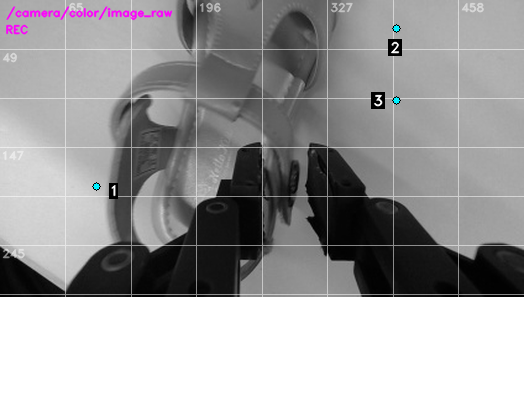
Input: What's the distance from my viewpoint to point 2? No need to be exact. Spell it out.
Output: fourteen centimetres
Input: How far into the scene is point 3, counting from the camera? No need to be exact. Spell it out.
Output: fourteen centimetres
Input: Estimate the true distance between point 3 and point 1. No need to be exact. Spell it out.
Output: seventeen centimetres
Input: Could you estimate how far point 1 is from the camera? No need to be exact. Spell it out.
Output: fourteen centimetres
